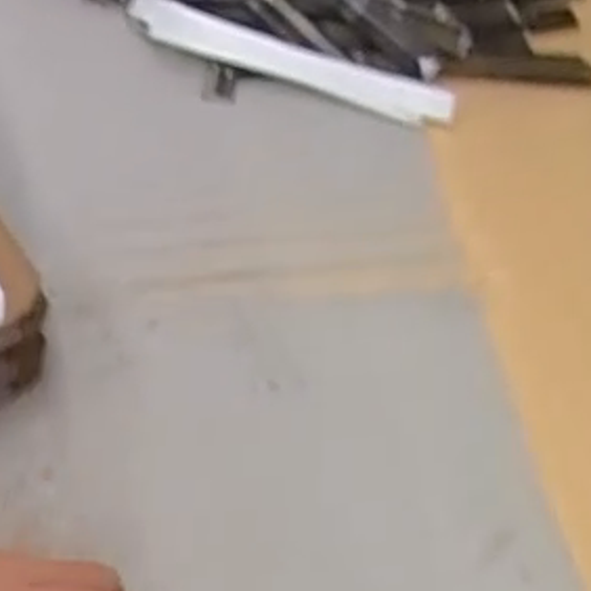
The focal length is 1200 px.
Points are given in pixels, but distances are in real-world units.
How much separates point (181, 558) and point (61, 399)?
7.7 centimetres

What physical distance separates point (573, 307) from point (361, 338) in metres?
0.087

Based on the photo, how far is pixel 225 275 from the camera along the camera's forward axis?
50.0 centimetres

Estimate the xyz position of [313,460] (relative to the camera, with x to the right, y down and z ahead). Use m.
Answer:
(0.006, 0.062, 0.465)

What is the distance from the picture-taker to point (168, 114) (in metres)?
0.538

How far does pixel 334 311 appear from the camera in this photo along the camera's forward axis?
0.495 meters

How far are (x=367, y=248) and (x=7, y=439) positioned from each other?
167 mm

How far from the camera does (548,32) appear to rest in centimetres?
57.4

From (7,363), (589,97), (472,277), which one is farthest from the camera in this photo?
(589,97)

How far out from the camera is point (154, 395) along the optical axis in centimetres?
47.0

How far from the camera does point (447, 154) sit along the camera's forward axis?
534mm

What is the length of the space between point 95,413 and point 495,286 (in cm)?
16.9

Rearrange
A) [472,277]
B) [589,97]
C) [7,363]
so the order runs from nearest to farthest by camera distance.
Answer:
[7,363] → [472,277] → [589,97]

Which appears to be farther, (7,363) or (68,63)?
(68,63)

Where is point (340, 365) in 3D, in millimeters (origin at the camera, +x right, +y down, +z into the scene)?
(17, 27, 481)

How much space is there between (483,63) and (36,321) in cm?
24.4

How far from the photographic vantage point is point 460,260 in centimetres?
50.4

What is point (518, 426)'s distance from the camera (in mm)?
472

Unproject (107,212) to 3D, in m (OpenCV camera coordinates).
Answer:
(-0.080, -0.035, 0.507)

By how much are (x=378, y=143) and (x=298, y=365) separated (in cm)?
11.6

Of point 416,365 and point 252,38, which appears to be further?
point 252,38

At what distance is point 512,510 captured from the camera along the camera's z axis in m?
0.457

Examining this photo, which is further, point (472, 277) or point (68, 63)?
point (68, 63)
